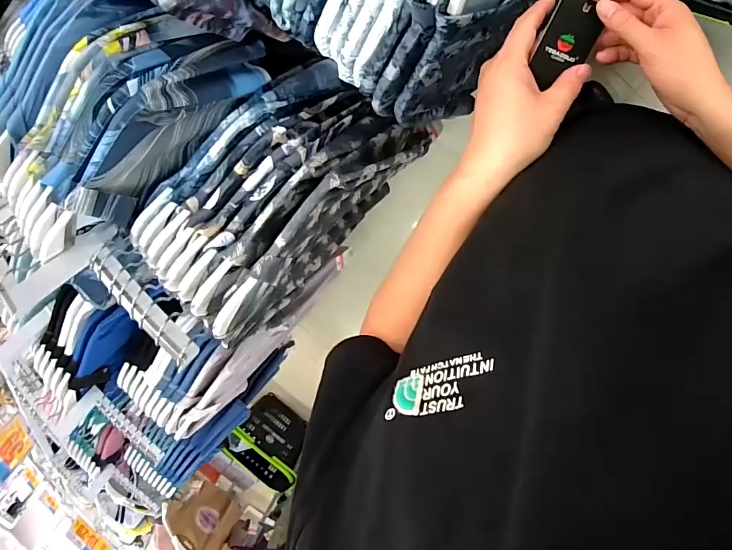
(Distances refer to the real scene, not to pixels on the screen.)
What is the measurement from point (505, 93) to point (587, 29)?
0.323 feet

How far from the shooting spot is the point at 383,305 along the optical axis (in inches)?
16.84

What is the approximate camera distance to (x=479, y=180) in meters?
0.346

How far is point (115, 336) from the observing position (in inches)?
32.96

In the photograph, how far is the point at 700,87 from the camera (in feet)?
0.807

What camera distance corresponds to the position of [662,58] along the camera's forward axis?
25.4cm

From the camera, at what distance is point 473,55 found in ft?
1.467

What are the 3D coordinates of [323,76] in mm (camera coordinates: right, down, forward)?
(-85, -316, 674)

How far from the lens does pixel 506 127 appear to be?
1.060 ft

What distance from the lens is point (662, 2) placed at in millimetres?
245

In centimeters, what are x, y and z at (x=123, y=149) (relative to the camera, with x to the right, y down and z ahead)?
(-32.2, -14.7, 49.1)

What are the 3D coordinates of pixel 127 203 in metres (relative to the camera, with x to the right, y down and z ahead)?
(-0.349, -0.091, 0.561)

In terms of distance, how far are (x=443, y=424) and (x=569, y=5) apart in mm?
326

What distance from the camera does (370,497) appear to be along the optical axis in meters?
0.226
